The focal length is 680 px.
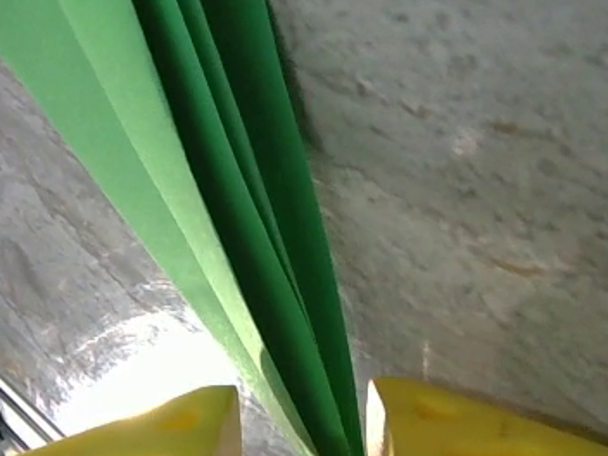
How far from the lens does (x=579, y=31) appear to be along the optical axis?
0.060 m

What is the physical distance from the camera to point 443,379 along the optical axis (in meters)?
0.094

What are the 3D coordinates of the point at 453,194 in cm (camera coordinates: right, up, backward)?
(1.7, 0.4, -7.8)

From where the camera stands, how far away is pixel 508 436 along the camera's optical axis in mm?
76

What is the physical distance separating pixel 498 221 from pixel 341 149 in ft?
0.075

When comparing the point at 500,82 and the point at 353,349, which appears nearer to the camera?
the point at 500,82

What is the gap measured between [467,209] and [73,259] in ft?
0.409

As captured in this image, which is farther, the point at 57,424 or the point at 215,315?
the point at 57,424

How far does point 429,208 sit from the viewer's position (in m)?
0.082

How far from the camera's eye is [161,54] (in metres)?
0.101

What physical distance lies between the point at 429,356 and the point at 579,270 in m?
0.029

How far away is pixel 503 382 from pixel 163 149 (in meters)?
0.063

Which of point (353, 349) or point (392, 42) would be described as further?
point (353, 349)

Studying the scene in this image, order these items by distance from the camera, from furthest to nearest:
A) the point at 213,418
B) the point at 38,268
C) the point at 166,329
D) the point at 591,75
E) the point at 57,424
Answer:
the point at 57,424, the point at 38,268, the point at 166,329, the point at 213,418, the point at 591,75

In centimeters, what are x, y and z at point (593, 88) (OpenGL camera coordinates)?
(2.7, 1.3, -6.1)

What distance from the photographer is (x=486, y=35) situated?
0.066 meters

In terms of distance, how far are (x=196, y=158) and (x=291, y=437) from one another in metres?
0.054

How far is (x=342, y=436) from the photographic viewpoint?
10.2 centimetres

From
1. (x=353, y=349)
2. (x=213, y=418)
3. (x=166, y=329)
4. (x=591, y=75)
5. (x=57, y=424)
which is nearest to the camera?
(x=591, y=75)

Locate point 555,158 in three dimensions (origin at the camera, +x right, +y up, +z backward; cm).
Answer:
(2.5, 0.7, -6.7)

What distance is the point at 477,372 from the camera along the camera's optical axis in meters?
0.089

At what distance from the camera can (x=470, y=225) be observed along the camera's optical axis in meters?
0.079

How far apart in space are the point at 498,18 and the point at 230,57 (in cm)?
4.2
